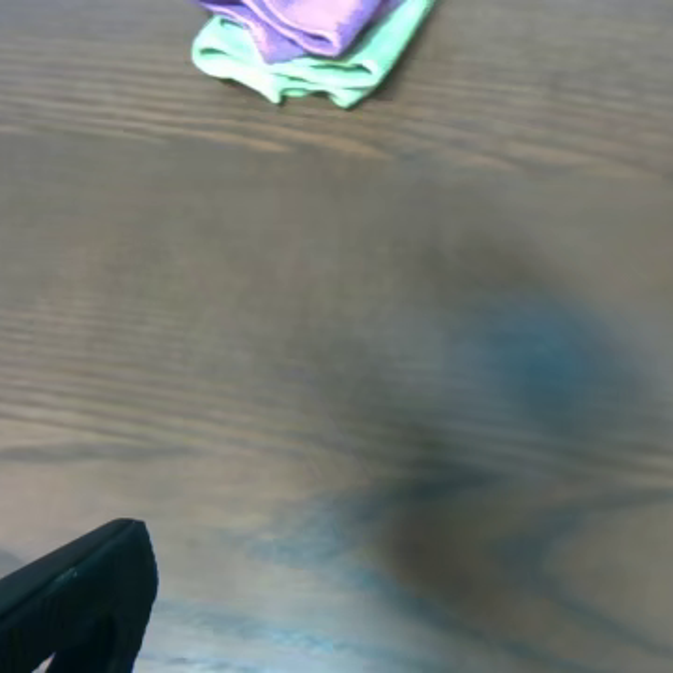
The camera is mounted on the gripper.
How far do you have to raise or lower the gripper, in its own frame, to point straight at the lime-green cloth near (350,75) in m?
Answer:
up: 0.05
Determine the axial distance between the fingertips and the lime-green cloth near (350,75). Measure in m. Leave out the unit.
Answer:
0.31
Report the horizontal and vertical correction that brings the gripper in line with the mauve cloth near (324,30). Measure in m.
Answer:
left: 0.05 and up: 0.08
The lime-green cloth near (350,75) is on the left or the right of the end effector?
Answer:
left
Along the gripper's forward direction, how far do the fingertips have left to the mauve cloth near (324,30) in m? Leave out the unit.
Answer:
0.29
